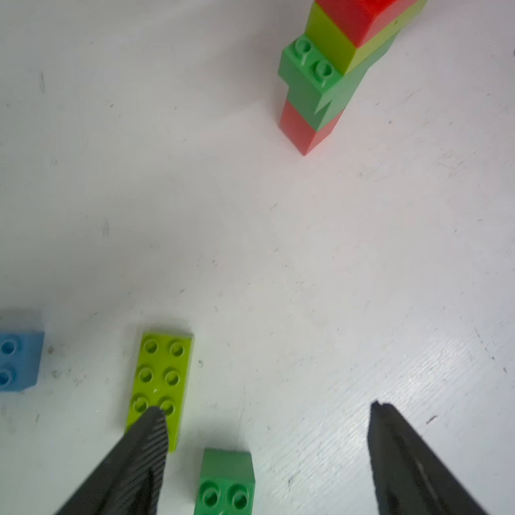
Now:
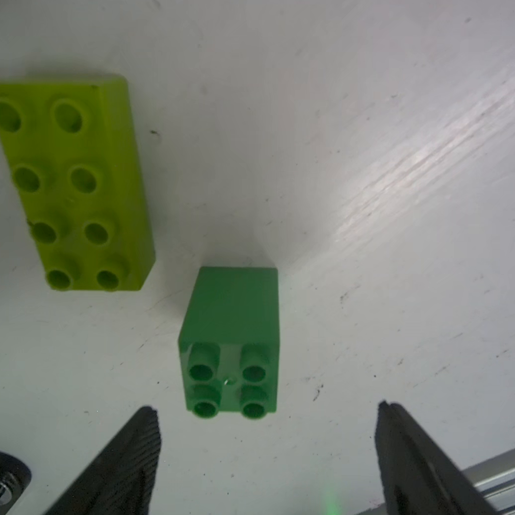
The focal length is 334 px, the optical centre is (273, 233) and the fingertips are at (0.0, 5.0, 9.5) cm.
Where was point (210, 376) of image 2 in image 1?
[213, 504]
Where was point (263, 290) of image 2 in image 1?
[243, 462]
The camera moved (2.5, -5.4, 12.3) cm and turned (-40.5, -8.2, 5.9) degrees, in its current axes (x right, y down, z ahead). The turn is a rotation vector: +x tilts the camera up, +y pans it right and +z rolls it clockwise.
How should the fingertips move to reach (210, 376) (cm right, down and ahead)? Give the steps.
In image 1: (213, 504)
Lens distortion: small, but non-square pixels can throw off triangulation
Depth ≈ 10.3 cm
Right of the camera ≈ -1.9 cm
Down from the camera ≈ 4.1 cm
From the fingertips = (right, down, depth) − fingertips = (-1.9, 4.1, 10.3) − (0.0, 5.0, 9.5) = (-1.9, -0.9, 0.8) cm
If I closed now, would that point be between the fingertips? maybe
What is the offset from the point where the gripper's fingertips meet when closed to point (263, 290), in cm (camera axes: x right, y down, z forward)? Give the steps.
In image 1: (243, 462)
Lens distortion: small, but non-square pixels can throw off triangulation
Depth ≈ 12.3 cm
Right of the camera = (x − centre x) × depth ÷ focal length = (263 − 273) × 12.3 ÷ 334 = -0.4 cm
Down from the camera = (y − centre y) × depth ÷ focal length = (290 − 233) × 12.3 ÷ 334 = 2.1 cm
From the fingertips = (right, down, depth) − fingertips = (-0.4, 2.1, 12.3) − (0.0, 5.0, 9.5) = (-0.4, -2.9, 2.8) cm
If I closed now, would that point be between the fingertips? no
